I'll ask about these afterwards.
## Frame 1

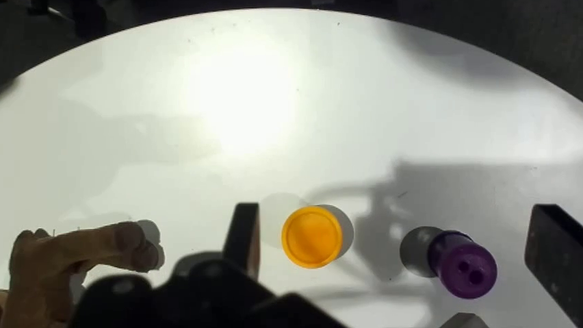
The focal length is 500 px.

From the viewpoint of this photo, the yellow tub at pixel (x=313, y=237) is 40.6 cm away.
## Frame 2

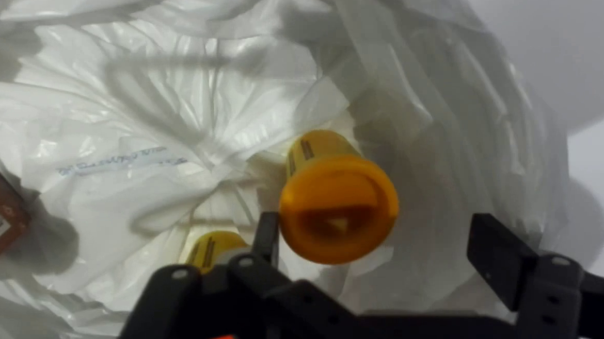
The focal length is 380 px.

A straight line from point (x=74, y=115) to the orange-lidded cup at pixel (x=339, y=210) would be 13.0 cm long.
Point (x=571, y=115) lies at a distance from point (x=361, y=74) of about 12.5 cm.
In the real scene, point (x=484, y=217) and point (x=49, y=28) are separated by 19.1 cm, point to point.
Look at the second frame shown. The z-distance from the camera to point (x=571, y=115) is 20.7 cm.
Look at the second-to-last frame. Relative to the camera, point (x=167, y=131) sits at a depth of 46.7 cm.
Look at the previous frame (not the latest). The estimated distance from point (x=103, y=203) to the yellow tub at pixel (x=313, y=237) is 21.0 cm.
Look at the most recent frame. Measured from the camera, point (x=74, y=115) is 17.7 cm away.
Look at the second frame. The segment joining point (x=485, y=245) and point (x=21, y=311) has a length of 24.1 cm.
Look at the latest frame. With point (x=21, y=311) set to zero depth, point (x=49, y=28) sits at -5.4 cm.
